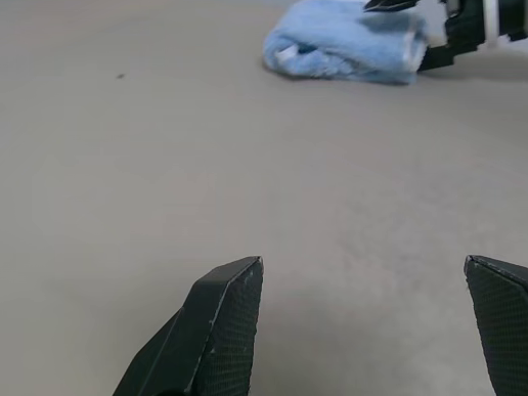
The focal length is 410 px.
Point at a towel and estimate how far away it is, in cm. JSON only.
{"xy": [342, 36], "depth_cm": 35.8}
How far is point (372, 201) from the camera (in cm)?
24.8
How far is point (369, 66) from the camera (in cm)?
36.5
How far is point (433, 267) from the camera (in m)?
0.213
